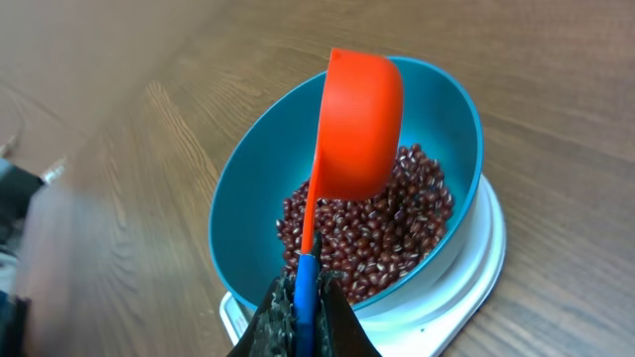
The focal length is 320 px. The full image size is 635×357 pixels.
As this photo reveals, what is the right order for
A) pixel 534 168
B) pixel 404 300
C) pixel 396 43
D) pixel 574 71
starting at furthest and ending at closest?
pixel 396 43 → pixel 574 71 → pixel 534 168 → pixel 404 300

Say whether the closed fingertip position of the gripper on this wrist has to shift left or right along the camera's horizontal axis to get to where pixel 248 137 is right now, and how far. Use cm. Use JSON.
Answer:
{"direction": "left", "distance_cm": 4.9}

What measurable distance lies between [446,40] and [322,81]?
0.191 metres

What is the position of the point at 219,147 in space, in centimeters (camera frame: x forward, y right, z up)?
(46.0, -13.6, 4.3)

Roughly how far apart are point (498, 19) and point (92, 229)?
63.8 centimetres

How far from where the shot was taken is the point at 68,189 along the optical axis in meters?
0.689

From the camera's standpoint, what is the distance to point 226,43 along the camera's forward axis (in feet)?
2.253

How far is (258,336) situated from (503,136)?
25.3 centimetres

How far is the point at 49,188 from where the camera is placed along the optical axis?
76.3cm

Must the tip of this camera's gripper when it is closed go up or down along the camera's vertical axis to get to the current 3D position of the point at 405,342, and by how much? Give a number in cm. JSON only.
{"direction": "down", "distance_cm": 6.1}

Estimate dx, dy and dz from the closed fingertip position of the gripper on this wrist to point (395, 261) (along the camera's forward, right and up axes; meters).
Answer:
(0.091, 0.047, -0.014)

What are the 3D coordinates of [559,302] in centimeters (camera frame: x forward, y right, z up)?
(17.8, 13.6, -7.0)

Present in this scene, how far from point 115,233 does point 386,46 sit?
465 millimetres

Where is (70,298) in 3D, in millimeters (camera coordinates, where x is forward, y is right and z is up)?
(443, -339, -169)

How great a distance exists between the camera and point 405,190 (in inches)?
8.30

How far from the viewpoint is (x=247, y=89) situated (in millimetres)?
515

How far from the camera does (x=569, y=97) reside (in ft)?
0.787

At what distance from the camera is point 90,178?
2.165 ft

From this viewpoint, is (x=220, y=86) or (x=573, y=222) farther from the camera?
(x=220, y=86)

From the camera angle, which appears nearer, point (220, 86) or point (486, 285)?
point (486, 285)

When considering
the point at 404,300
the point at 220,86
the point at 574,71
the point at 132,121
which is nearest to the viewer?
the point at 404,300

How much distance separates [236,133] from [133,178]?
0.764 ft

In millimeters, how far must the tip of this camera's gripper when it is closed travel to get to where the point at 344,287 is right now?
104

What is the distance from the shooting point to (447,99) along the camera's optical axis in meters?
0.177

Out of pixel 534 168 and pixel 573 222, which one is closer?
pixel 573 222

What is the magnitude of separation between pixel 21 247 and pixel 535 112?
882mm

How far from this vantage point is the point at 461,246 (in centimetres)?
16.9
